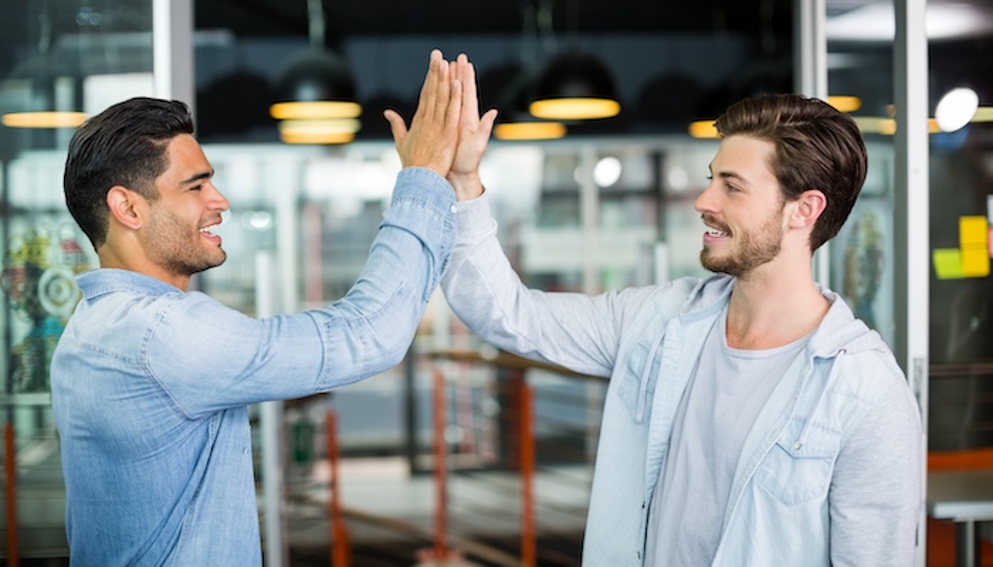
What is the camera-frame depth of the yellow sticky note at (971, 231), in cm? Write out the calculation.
Opposite edges: (973, 215), (973, 245)
Physical size across the view ~ 7.2 cm
Apparent size = 245 - 215 = 30 px
Focal length ~ 1080 px
Distance = focal length * physical size / apparent size = 1080 * 7.2 / 30 = 259.2 cm
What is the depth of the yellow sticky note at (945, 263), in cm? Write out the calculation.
Opposite edges: (947, 248), (947, 279)
Physical size across the view ~ 7.3 cm
Apparent size = 279 - 248 = 31 px
Distance = focal length * physical size / apparent size = 1080 * 7.3 / 31 = 254.3 cm
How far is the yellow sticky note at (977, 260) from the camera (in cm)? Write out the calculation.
Opposite edges: (975, 247), (975, 277)
Physical size across the view ~ 7.1 cm
Apparent size = 277 - 247 = 30 px
Distance = focal length * physical size / apparent size = 1080 * 7.1 / 30 = 255.6 cm
